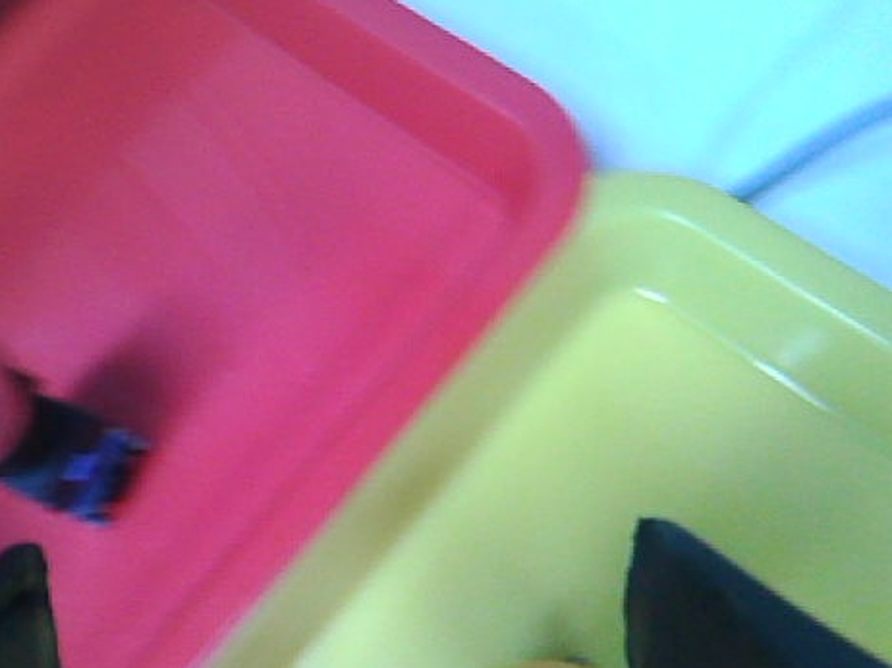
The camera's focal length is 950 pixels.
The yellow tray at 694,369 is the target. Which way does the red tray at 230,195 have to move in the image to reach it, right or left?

right

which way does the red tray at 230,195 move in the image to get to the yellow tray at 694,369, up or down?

down

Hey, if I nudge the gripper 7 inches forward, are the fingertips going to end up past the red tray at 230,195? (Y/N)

N

